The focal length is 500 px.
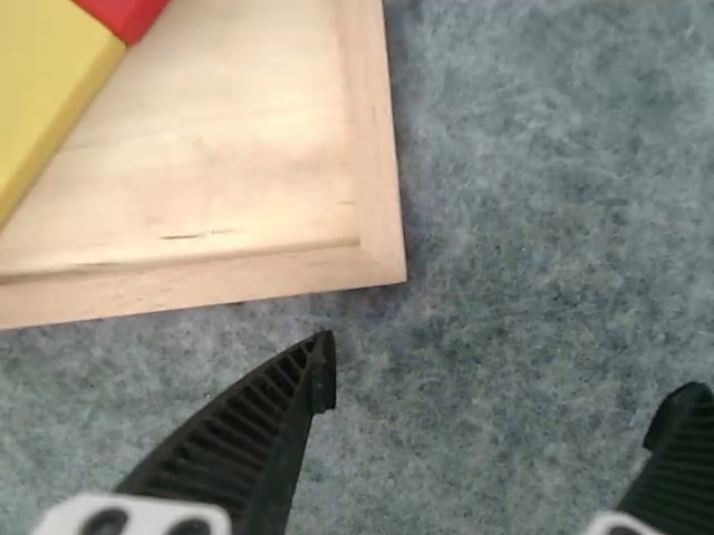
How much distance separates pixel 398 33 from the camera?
0.411ft

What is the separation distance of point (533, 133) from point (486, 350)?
0.059 m

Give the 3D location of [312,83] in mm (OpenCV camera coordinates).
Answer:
(-14, -46, 125)

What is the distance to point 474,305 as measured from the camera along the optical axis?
0.446ft

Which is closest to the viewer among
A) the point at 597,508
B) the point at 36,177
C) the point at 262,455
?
the point at 262,455

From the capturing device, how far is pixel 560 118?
0.430 ft

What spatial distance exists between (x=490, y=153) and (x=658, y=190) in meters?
0.048

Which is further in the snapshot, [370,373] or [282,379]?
[370,373]

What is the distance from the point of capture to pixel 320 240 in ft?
0.427

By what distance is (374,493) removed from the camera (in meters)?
0.141

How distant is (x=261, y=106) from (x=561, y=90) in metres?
0.077

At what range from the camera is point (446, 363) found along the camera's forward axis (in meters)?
0.137

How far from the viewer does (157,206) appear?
0.125 meters

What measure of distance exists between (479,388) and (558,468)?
3.4 cm

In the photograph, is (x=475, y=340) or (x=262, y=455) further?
(x=475, y=340)

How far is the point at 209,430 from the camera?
9.0cm

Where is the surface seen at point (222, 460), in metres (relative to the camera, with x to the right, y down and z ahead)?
(-0.024, 0.032, 0.085)

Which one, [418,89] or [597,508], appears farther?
[597,508]

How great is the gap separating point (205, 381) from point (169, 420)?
1.4cm

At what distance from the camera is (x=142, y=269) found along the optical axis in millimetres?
126

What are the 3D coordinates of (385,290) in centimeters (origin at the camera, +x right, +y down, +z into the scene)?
(0.5, 0.6, 13.3)

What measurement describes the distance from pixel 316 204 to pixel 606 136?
0.257 feet

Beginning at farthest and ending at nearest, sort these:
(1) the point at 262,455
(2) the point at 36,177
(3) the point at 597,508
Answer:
(3) the point at 597,508 > (2) the point at 36,177 > (1) the point at 262,455
